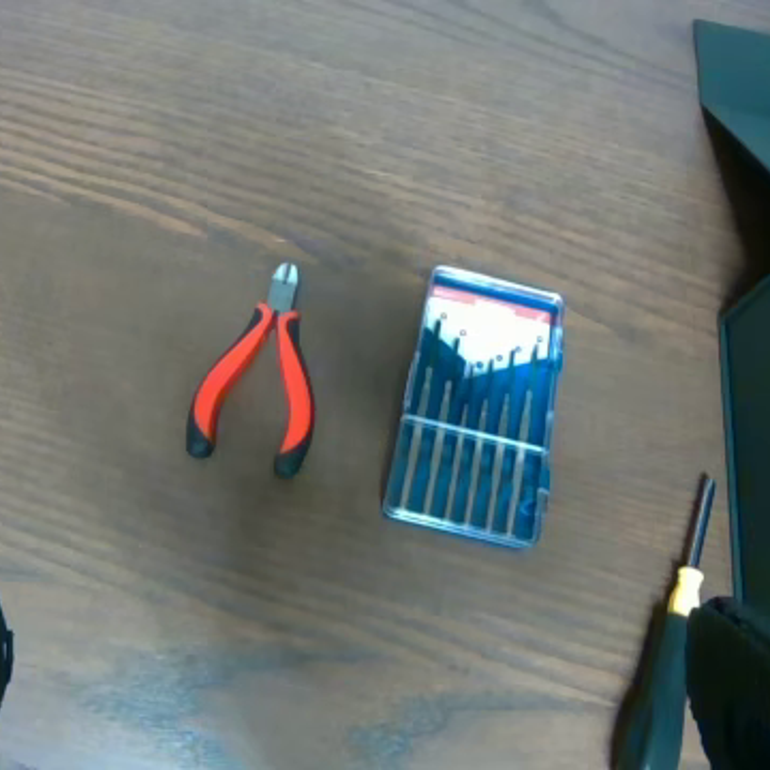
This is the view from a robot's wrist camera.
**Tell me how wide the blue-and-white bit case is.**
7.3 centimeters

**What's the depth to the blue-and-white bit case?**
33.2 centimeters

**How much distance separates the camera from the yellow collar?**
31.0 centimeters

